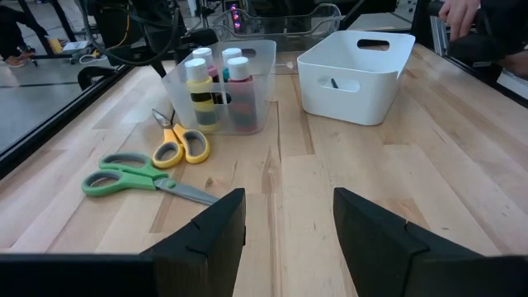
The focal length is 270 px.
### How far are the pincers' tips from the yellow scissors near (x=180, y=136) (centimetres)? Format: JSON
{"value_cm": 29.8}

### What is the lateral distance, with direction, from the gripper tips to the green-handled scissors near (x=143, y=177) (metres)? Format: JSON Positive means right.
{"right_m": -0.154}

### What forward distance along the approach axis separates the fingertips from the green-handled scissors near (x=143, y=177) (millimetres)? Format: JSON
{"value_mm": 184}

